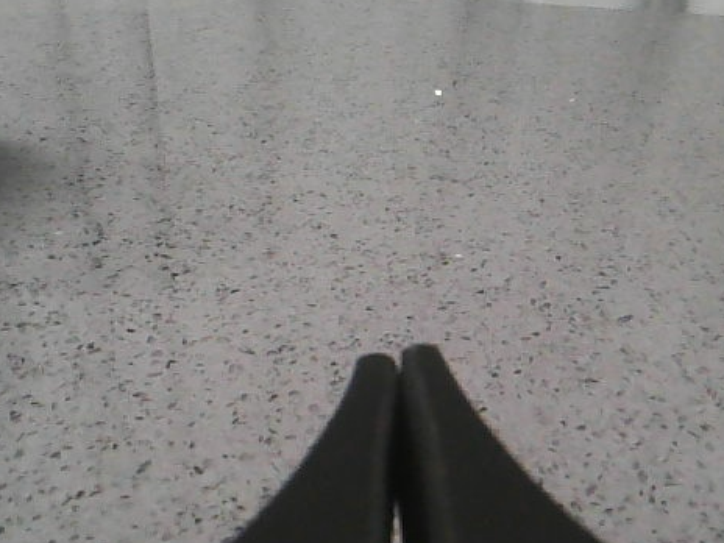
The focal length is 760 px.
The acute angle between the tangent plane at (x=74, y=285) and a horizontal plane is 0°.
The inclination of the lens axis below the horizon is 35°.
